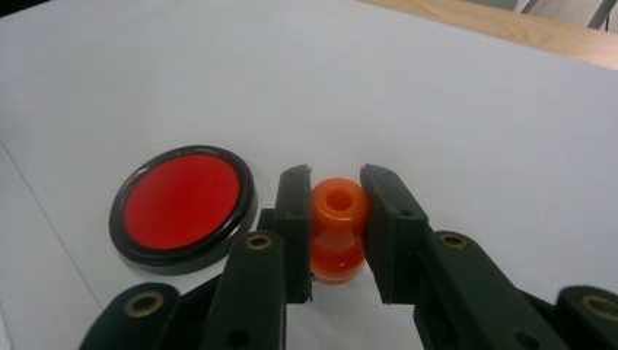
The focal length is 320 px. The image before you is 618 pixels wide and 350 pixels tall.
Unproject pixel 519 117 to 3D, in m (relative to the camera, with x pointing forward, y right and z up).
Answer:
(0.184, 0.123, 0.033)

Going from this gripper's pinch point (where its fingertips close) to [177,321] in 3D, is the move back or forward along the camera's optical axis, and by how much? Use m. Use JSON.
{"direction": "back", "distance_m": 0.057}

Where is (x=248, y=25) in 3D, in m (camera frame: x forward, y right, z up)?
(0.288, -0.055, 0.136)

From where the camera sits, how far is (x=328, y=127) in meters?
0.192

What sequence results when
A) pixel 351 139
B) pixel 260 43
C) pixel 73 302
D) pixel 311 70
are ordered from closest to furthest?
pixel 73 302
pixel 351 139
pixel 311 70
pixel 260 43

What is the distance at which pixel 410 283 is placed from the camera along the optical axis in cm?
7.5

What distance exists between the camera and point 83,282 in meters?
0.141

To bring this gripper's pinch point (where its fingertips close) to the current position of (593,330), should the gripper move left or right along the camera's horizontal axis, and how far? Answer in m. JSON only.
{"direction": "right", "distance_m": 0.036}

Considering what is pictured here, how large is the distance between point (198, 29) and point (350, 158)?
0.695ft

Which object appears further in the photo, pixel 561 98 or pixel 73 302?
pixel 561 98

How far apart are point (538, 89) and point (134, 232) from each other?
24.4 cm

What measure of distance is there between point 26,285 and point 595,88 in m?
0.326

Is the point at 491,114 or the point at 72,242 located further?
the point at 491,114

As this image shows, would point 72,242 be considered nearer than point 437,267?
No

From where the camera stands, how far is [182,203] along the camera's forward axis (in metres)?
0.149

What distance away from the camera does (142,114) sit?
0.216m

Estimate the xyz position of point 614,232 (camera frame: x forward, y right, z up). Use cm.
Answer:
(13.4, 13.0, -2.5)

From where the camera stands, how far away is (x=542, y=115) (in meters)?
0.183

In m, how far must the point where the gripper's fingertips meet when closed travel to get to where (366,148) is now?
0.073

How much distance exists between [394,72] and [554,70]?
105 millimetres

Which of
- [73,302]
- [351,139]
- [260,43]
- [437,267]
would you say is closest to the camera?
[437,267]

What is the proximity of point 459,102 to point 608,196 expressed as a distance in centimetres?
8.7

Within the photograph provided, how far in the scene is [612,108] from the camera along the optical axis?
0.182 m

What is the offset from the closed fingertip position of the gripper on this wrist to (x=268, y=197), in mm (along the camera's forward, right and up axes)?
(49, -29, -5)

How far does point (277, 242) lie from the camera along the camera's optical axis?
69 millimetres

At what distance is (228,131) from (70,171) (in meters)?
0.095

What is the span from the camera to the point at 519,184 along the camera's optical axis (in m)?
0.153
